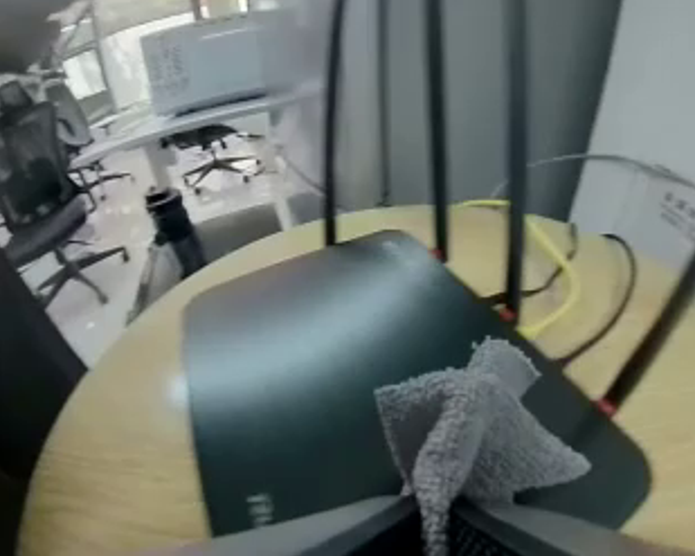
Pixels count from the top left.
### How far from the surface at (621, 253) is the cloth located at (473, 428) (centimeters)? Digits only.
33.2

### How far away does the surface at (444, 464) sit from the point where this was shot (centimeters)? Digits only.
9.2

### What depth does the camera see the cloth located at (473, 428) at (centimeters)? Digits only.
9.6

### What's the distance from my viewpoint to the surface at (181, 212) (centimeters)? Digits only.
72.6

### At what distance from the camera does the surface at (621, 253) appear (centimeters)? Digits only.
29.4

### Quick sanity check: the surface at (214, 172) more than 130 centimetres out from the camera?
Yes.

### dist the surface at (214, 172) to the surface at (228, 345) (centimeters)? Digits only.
327.0

